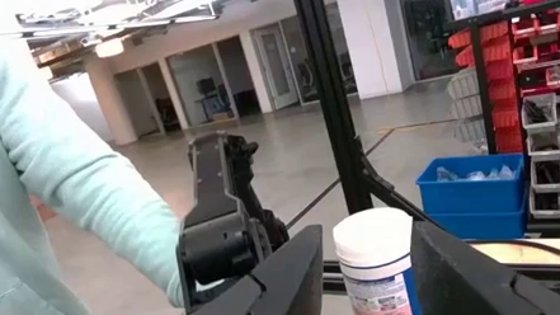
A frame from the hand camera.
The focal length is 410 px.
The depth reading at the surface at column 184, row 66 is 6.35 metres.
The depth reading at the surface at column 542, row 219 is 1.95 metres.
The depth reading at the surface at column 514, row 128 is 2.27 metres.
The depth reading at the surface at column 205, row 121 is 6.52 metres.
